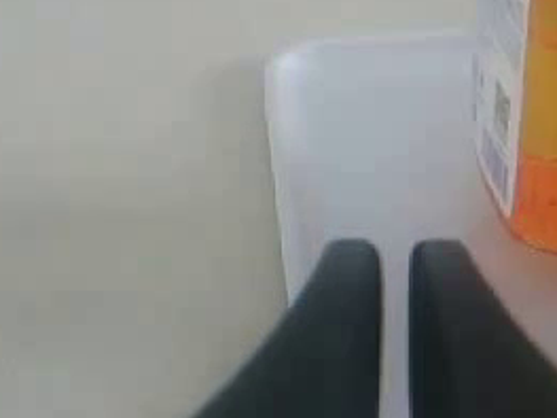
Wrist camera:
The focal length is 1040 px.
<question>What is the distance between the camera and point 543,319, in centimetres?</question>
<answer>Its depth is about 37.9 centimetres.</answer>
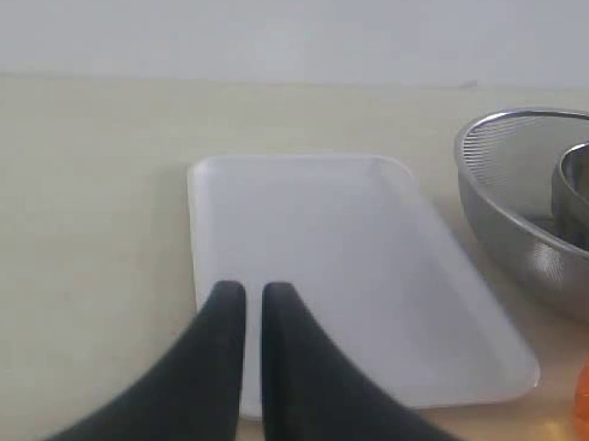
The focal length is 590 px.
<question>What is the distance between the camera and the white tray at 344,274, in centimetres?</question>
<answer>Its depth is about 41.1 centimetres.</answer>
